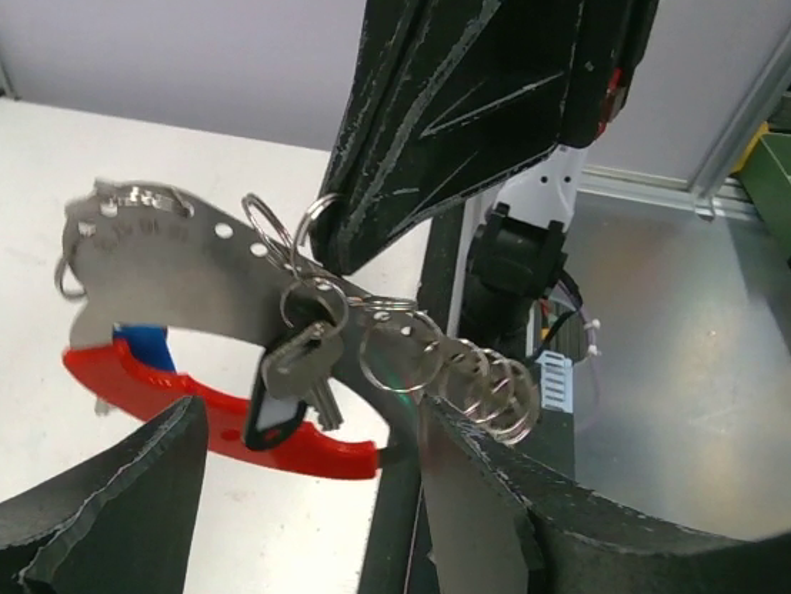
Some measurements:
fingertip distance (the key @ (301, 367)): 18 millimeters
